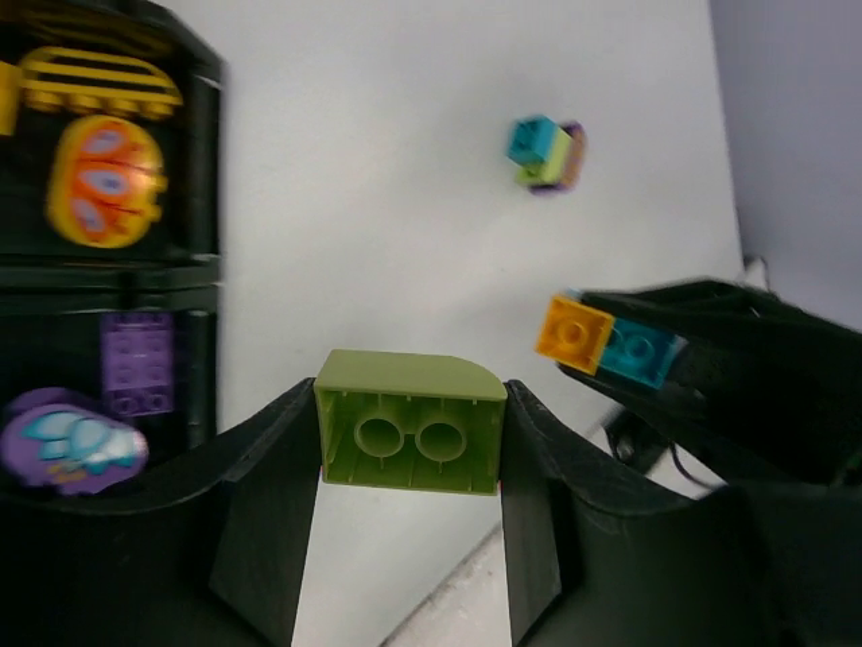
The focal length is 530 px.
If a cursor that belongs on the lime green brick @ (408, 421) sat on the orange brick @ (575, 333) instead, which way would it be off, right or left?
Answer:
Right.
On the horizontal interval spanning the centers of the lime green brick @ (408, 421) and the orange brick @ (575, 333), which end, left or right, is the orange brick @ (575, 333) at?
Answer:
Right.
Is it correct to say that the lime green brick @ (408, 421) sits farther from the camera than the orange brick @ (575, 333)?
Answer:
No.
